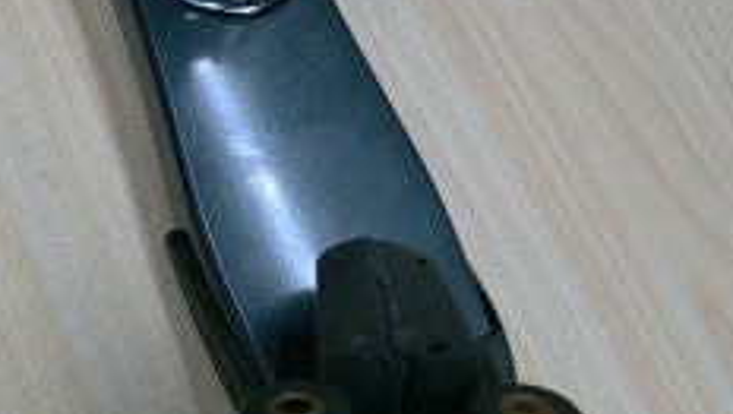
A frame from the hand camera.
How far does the black tool handle near (292, 178) lie from the point of view of this shot?

12.1 centimetres

Judge whether pixel (26, 361) lies more than 17 centimetres away from the camera. Write 1 for yes and 0 for no.

0

In terms of distance from the camera, by what margin does pixel (191, 263) exceed pixel (440, 368)?

4.4 centimetres

